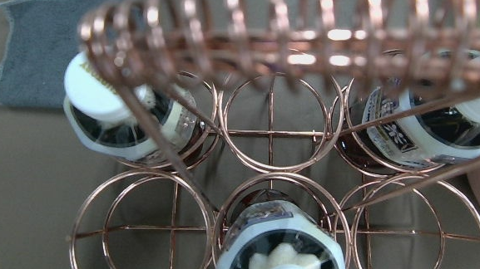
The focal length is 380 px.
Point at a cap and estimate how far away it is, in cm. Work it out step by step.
Location: (90, 94)
Edges: (67, 67), (115, 122)
Span in the image = √((115 − 67)² + (122 − 67)²) = 73 px
True span ≈ 3.1 cm
Distance from the camera = focal length × true span / span in the image = 380 × 3.1 / 73 = 16.1 cm
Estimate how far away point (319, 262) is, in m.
0.185
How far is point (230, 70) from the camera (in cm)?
8.4
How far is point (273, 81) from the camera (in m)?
0.370
